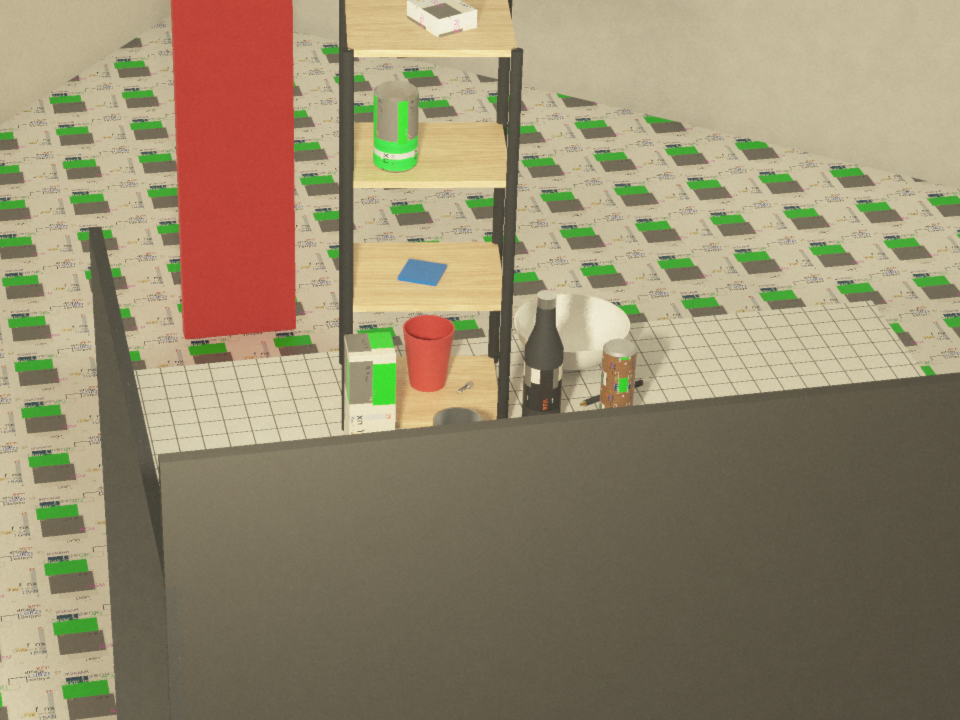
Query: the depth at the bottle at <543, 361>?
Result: 384 centimeters.
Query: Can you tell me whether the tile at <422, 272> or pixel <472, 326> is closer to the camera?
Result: The tile at <422, 272>.
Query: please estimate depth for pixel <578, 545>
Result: 322 centimeters.
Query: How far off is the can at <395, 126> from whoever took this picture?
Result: 367 centimeters.
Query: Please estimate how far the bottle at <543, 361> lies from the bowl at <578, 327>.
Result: 33 centimeters.
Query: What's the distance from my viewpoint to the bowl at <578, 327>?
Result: 416 centimeters.
